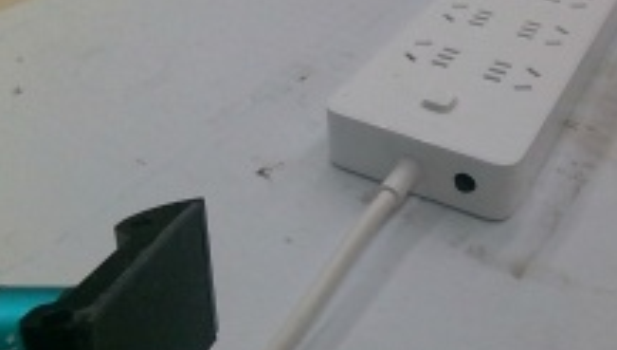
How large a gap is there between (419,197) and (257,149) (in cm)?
8.1

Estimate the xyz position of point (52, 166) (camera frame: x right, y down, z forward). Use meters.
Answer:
(-0.114, -0.003, 0.297)

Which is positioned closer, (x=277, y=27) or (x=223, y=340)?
(x=223, y=340)

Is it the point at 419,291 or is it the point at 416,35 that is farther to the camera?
the point at 416,35

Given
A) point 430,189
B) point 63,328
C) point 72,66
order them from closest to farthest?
1. point 63,328
2. point 430,189
3. point 72,66

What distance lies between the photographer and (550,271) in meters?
0.219

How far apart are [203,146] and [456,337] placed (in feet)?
0.501

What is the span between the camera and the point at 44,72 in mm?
363

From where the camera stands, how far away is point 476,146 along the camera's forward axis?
23.2cm

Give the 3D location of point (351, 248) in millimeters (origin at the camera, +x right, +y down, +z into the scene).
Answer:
(16, 27, 226)

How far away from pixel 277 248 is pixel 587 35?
0.182m

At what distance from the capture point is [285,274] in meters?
0.232

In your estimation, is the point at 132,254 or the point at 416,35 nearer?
the point at 132,254

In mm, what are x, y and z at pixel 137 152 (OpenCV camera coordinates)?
(-77, -10, 300)

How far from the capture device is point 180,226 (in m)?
0.095

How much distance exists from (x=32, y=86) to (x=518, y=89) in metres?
0.252

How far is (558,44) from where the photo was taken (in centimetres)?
28.6

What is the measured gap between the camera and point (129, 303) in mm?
79

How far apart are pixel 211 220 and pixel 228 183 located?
23 millimetres

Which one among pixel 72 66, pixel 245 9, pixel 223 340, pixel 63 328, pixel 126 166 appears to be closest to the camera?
pixel 63 328

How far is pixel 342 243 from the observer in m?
0.229

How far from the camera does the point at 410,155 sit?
0.803 ft
